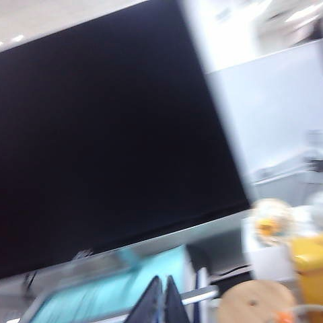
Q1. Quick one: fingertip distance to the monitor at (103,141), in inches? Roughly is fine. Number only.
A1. 14

